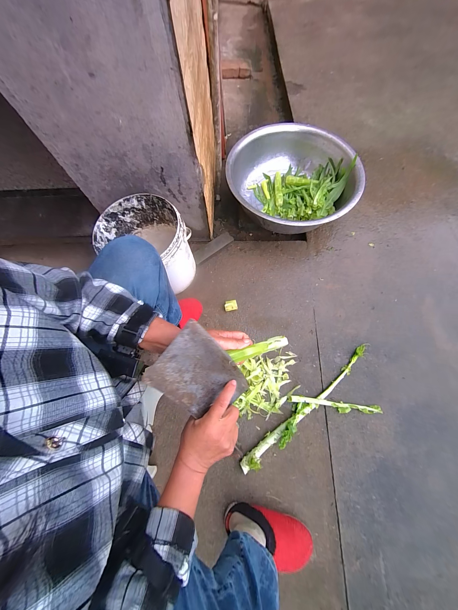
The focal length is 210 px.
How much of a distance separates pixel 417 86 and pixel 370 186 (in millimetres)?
914

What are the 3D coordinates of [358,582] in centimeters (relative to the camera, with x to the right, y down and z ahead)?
(33.7, 72.1, 54.5)

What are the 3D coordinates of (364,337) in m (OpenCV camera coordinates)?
(0.501, 0.120, 0.777)

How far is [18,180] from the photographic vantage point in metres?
0.990

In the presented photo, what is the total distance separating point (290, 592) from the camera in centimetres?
54.3

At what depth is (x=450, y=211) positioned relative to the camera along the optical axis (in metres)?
0.944

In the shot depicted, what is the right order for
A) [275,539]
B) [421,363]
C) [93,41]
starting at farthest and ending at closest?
[421,363]
[275,539]
[93,41]

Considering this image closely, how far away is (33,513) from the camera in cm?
16.5

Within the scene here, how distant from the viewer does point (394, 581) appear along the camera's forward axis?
547 mm

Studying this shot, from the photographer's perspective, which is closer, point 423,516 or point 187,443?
point 187,443

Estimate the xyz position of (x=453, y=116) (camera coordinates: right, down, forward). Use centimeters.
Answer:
(122.5, -103.0, 114.6)

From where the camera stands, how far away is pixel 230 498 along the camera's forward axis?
615 mm

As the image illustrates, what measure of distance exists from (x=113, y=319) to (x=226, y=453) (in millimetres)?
272

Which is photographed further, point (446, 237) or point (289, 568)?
point (446, 237)

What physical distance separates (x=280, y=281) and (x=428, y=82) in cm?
164.8

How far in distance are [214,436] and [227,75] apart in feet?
6.633

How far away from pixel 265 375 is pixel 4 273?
67.7 cm

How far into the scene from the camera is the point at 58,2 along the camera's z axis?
0.343 metres

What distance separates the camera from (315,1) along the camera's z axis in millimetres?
1605

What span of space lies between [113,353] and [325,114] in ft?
5.333

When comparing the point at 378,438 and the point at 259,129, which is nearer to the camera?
the point at 378,438

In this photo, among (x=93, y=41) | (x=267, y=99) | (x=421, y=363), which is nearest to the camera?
(x=93, y=41)

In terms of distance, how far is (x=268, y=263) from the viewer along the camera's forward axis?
89.0 centimetres
